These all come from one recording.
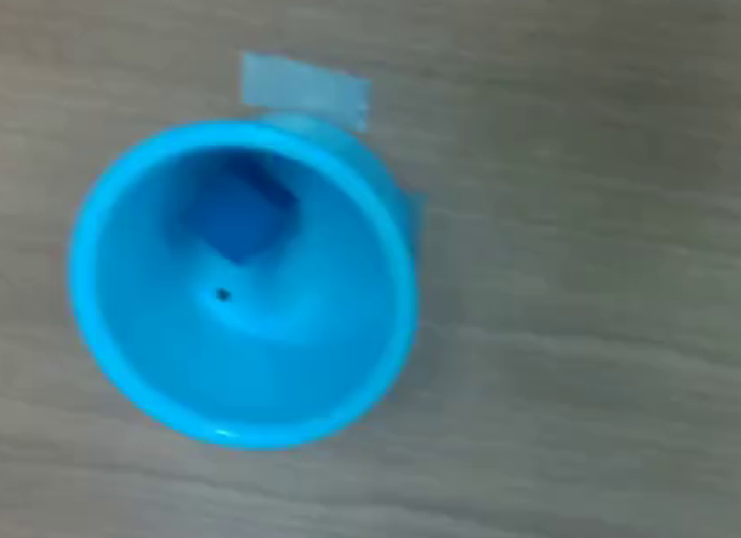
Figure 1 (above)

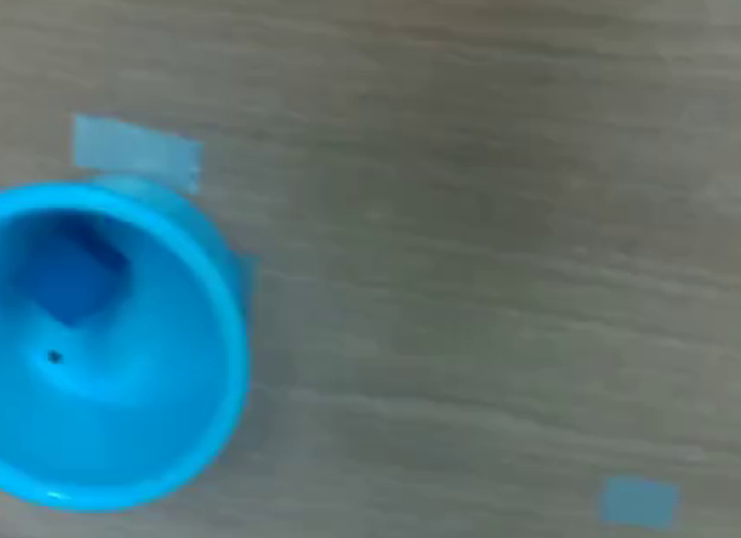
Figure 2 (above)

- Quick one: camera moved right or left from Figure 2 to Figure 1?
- Left
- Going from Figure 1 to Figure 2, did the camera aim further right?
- Yes
